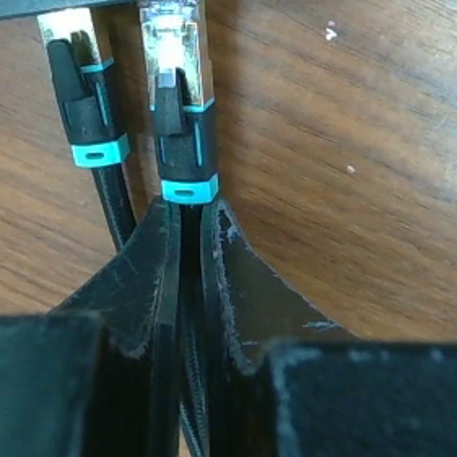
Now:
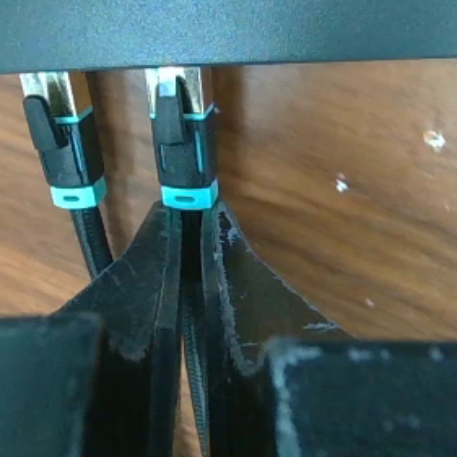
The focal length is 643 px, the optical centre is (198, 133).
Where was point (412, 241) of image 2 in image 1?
[399, 96]
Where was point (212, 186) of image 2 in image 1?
moved
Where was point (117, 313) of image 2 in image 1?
on the gripper
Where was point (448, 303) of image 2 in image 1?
[431, 166]
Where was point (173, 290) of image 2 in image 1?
on the gripper
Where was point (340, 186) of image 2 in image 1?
[329, 33]
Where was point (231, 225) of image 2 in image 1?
on the gripper
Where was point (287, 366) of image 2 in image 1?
on the gripper
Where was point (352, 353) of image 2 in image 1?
on the gripper
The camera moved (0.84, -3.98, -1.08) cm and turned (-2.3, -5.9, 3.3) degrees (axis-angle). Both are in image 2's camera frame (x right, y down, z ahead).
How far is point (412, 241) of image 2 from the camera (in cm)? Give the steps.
Same point in image 1: (399, 96)
Lens distortion: small
With the camera's turn undone = (399, 96) rotated by (2.3, 5.9, -3.3) degrees = (472, 54)
Disparity in y = 54 − 241 = -187 px
Pixels from centre = 54 − 133 = -79 px
Depth = (focal length × move down − pixels from centre × move ahead) / disparity = (643 × (-3.98) − (-79) × (-1.08)) / (-187) = (-2559.14 − 85.32) / (-187) = -2644.46 / (-187) = 14.1 cm
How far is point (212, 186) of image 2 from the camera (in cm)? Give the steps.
Same point in image 1: it moved, so can't triangulate
Depth ≈ 13.1 cm
